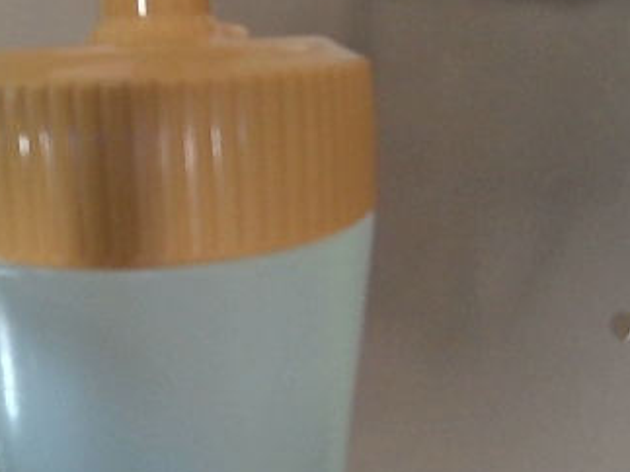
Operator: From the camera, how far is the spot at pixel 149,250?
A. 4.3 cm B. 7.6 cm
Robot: B.
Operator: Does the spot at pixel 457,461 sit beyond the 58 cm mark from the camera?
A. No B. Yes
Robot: A.
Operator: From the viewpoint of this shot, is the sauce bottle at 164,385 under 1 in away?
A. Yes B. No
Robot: B.
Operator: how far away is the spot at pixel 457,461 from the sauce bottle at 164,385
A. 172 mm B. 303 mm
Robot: B.
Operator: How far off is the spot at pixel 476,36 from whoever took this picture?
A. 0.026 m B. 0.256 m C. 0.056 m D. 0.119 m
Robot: B.
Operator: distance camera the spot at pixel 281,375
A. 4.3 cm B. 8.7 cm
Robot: B.
